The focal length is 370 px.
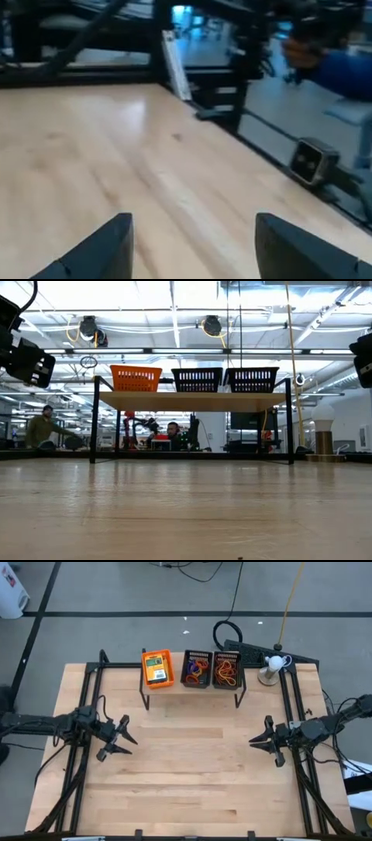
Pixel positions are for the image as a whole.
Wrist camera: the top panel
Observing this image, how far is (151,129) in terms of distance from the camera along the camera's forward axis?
1.828 ft

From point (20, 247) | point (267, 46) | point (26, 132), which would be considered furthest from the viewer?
point (267, 46)

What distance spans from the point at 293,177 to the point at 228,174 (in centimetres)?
8.1

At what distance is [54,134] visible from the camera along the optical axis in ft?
1.65

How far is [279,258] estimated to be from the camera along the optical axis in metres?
0.09

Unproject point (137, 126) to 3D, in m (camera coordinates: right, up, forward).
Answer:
(-0.074, 0.020, 0.565)

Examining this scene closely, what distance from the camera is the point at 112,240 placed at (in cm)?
8.4

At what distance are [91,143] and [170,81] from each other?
0.34 meters

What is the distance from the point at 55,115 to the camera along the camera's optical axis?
22.16 inches

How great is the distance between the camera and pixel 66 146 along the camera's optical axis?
475 mm

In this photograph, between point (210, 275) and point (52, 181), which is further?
point (52, 181)

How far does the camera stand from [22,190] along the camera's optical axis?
1.222 feet

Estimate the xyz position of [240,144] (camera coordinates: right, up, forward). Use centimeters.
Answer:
(7.7, -0.8, 55.0)

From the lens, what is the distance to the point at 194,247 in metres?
0.33

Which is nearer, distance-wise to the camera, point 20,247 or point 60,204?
point 20,247

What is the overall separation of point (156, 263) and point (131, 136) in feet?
0.82

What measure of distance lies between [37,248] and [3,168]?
143 mm

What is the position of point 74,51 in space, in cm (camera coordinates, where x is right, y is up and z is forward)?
(-21.1, 16.5, 69.8)

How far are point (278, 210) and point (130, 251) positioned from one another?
33.3 centimetres

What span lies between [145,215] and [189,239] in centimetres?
5.2

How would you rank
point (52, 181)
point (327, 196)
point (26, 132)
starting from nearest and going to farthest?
1. point (52, 181)
2. point (327, 196)
3. point (26, 132)

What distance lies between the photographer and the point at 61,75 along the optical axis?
697mm

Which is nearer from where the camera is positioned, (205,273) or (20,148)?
(205,273)
